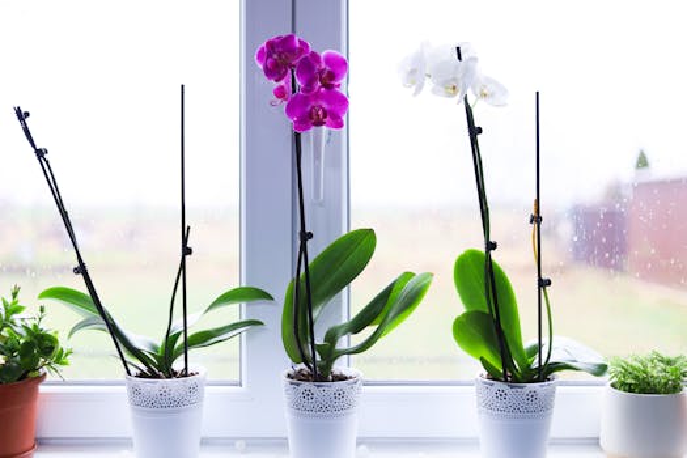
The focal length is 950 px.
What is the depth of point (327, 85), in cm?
136.6
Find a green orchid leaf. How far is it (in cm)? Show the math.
Pixel: (326, 283)
Edge pixels: (283, 342), (367, 229)
Size in the image = √((367 − 283)² + (342 − 229)²) = 141 px
Physical size ≈ 22.2 cm
Distance from the camera = focal length × physical size ÷ size in the image = 950 × 22.2 ÷ 141 = 149.6 cm
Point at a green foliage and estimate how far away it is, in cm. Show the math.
Pixel: (169, 344)
Edge pixels: (41, 297), (261, 323)
Size in the image = √((261 − 41)² + (323 − 297)²) = 222 px
Physical size ≈ 35.1 cm
Distance from the camera = focal length × physical size ÷ size in the image = 950 × 35.1 ÷ 222 = 150.2 cm
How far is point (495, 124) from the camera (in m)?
1.658
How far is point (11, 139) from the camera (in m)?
1.660
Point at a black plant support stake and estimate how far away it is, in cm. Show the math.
Pixel: (487, 233)
Edge pixels: (458, 47), (505, 380)
Size in the image = √((505 − 458)² + (380 − 47)²) = 336 px
Physical size ≈ 51.5 cm
Distance from the camera = focal length × physical size ÷ size in the image = 950 × 51.5 ÷ 336 = 145.6 cm
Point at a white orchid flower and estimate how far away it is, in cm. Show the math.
Pixel: (414, 70)
Edge pixels: (412, 93), (423, 43)
Size in the image = √((423 − 412)² + (93 − 43)²) = 51 px
Physical size ≈ 7.4 cm
Distance from the camera = focal length × physical size ÷ size in the image = 950 × 7.4 ÷ 51 = 137.8 cm
